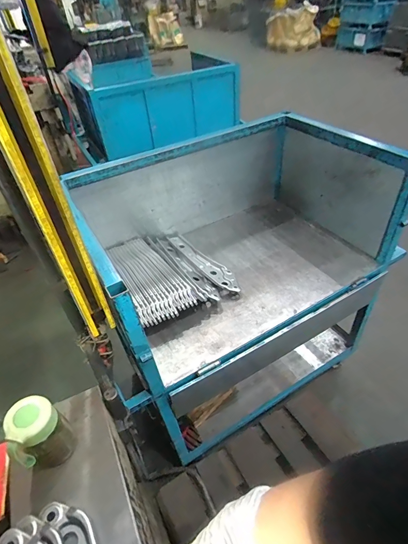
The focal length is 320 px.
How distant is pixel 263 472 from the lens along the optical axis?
129.8cm

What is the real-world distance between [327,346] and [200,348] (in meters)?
0.92

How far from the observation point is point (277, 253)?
1346 millimetres

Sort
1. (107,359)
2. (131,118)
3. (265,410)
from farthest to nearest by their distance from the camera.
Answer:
(131,118), (265,410), (107,359)

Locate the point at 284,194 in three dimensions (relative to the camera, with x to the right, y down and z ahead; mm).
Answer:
(402, -386, 1600)

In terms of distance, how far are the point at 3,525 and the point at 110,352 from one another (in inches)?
13.98

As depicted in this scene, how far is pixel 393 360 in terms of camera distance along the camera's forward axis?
174.5 centimetres

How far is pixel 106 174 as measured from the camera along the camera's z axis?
1.14 meters

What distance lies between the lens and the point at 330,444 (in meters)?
1.39

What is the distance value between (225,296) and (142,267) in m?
0.32

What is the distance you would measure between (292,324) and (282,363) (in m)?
0.62

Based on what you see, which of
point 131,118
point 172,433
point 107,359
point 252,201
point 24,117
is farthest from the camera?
point 131,118

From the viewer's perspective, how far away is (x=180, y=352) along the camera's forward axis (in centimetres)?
100.7

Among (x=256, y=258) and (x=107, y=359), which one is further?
(x=256, y=258)

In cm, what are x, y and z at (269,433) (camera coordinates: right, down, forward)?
(29.0, 72.0, 139.6)

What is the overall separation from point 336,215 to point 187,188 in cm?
66.1

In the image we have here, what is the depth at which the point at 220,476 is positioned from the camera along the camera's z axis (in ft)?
4.25

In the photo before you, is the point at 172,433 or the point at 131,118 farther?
the point at 131,118

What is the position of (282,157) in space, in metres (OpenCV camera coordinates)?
(0.367, -0.535, 1.505)

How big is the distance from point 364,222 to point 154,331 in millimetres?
892

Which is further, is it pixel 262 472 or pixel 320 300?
pixel 262 472

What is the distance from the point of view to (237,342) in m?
1.02

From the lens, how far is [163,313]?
40.47 inches
